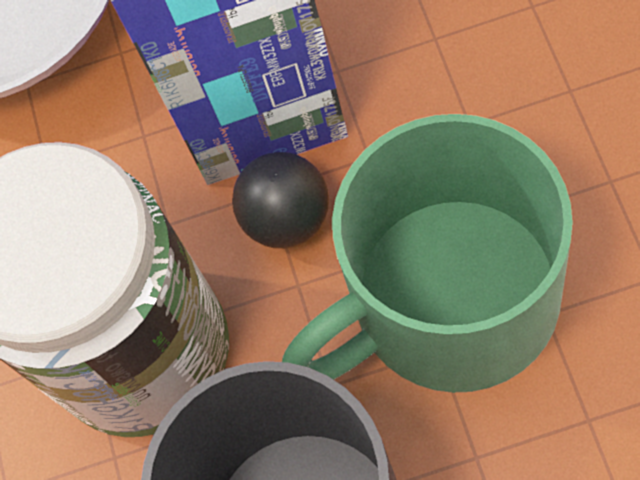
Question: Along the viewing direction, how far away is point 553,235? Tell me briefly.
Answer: It's roughly 0.461 m from the lens.

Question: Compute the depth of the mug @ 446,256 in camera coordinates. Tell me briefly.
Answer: Roughly 0.499 m.

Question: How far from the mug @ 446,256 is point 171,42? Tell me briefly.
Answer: About 0.147 m.

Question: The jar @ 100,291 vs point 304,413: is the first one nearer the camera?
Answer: yes

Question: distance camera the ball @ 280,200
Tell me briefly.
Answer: Roughly 0.481 m.

